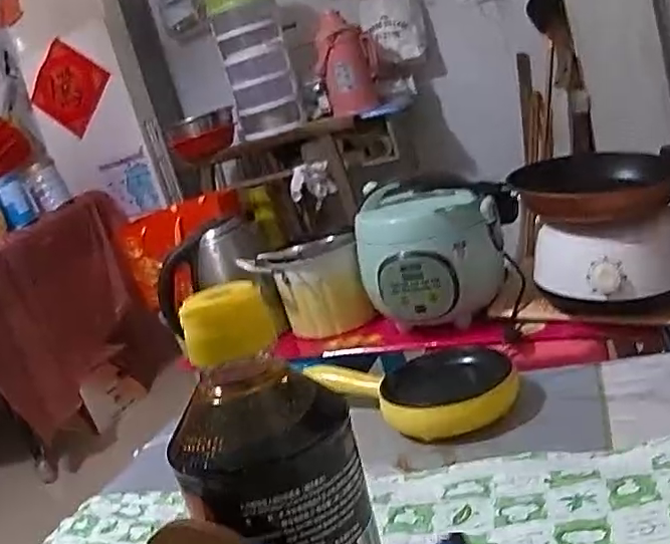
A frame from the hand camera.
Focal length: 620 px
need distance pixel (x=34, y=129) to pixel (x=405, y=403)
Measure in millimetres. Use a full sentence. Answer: Pixel (x=405, y=403) lies at a distance from pixel (x=34, y=129) of about 2725 millimetres.
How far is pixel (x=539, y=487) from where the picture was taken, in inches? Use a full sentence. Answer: From the viewpoint of this photo, pixel (x=539, y=487) is 18.8 inches away.
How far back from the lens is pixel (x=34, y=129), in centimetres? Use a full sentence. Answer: Pixel (x=34, y=129) has a depth from the camera of 271.4 centimetres.
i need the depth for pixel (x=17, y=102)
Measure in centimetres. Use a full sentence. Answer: From the viewpoint of this photo, pixel (x=17, y=102) is 270.0 centimetres away.
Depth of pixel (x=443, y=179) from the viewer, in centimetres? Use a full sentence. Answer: Looking through the camera, pixel (x=443, y=179) is about 89.5 centimetres away.
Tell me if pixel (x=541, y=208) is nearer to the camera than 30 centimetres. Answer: no
